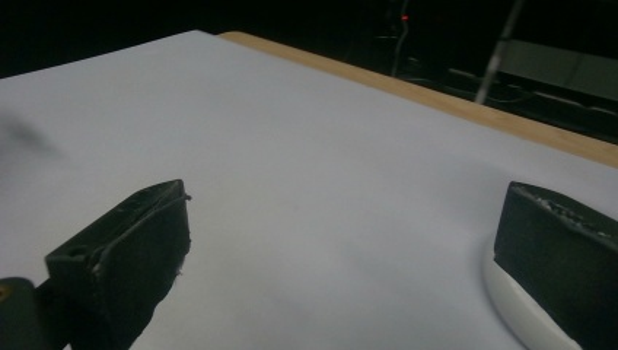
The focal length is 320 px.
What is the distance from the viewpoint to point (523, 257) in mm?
79

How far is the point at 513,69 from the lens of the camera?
1.480 meters

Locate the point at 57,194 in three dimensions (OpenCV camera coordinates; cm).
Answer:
(-21.7, 1.7, 27.1)

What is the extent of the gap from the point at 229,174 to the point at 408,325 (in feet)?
0.642

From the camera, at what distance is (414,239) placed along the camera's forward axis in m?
0.246

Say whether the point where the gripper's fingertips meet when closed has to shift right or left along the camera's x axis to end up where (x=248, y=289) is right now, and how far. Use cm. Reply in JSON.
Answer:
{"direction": "left", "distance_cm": 4.9}

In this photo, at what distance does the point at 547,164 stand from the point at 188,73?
470 millimetres

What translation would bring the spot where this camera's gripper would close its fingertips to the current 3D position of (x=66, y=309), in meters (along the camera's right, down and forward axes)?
(-0.053, 0.018, -0.056)

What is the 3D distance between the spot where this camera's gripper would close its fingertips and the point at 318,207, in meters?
0.158

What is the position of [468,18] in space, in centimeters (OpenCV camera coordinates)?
(75.1, -73.4, 147.6)

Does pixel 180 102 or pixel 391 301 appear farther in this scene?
pixel 180 102

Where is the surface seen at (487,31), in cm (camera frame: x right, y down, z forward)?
(82.8, -66.3, 145.4)

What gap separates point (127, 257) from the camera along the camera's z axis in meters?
0.062

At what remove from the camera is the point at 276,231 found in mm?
249

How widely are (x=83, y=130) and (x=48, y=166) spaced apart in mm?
65

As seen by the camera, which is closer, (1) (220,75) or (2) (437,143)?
(2) (437,143)

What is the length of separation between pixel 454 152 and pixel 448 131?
0.039 m

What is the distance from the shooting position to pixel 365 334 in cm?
19.0

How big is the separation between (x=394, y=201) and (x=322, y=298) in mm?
111

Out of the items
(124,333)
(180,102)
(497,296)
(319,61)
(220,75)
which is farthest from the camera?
(319,61)

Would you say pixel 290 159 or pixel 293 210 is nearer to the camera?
pixel 293 210

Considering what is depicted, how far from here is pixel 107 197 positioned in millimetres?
271

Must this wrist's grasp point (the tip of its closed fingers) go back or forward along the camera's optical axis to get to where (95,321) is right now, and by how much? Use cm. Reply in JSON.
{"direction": "back", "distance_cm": 5.5}

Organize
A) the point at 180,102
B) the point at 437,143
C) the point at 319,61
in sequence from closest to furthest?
1. the point at 437,143
2. the point at 180,102
3. the point at 319,61

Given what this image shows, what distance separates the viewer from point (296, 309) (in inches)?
7.89

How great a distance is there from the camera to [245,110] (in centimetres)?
39.3

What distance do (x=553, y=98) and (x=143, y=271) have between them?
184.2cm
